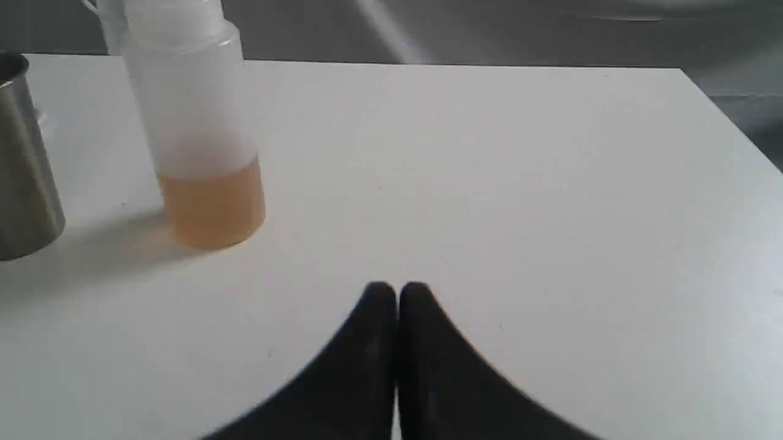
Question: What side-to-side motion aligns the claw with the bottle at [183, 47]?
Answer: left: 12.3 cm

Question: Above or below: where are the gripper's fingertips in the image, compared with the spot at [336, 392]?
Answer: above

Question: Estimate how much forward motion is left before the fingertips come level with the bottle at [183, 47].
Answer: 22.0 cm

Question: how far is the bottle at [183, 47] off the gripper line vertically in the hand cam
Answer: up: 3.8 cm

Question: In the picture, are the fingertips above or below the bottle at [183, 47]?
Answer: below

